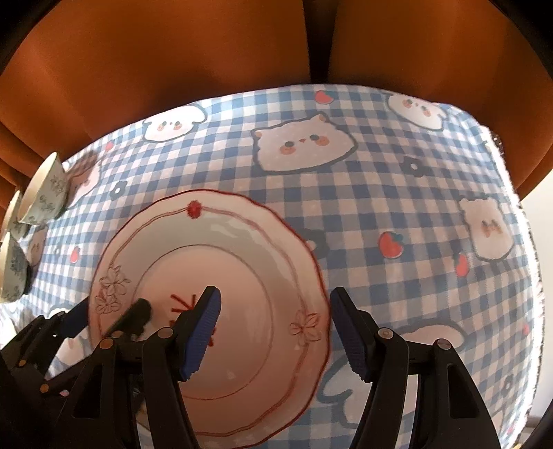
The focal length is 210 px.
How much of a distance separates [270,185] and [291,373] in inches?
5.68

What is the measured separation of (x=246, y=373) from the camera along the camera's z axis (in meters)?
0.10

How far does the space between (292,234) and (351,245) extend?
0.06 meters

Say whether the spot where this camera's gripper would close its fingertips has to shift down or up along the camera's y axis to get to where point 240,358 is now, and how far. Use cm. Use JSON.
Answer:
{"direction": "down", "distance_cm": 3.5}

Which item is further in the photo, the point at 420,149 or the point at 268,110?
the point at 268,110

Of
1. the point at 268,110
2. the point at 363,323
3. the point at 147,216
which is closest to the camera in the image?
the point at 363,323

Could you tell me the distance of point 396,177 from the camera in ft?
0.57

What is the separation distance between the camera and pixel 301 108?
21.9 cm

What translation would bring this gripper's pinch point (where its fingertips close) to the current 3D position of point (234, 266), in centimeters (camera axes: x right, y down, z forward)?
(-2.7, -1.8, 0.4)

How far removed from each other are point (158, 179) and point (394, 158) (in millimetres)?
250

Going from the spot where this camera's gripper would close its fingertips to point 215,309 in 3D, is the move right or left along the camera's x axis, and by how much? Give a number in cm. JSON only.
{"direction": "left", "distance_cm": 3.0}

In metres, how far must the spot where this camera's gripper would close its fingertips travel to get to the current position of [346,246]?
0.06

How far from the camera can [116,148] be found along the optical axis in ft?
0.81

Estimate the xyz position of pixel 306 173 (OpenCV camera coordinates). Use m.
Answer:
(0.028, -0.056, 0.182)

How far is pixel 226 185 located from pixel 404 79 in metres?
0.29

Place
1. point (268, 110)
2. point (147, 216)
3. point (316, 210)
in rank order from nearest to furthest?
point (147, 216) → point (316, 210) → point (268, 110)

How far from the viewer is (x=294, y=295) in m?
0.11

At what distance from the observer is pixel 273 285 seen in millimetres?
118

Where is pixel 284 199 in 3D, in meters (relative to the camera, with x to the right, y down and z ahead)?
(0.008, -0.031, 0.174)

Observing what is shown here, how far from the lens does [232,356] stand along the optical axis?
0.11m

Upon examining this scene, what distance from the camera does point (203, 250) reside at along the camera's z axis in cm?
13.8

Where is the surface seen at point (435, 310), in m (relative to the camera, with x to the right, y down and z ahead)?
(0.125, 0.057, 0.123)

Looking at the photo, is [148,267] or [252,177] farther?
[252,177]

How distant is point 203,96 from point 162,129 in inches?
2.93

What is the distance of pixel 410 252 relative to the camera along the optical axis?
144 millimetres

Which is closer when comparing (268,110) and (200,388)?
(200,388)

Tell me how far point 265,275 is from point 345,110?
8.49 inches
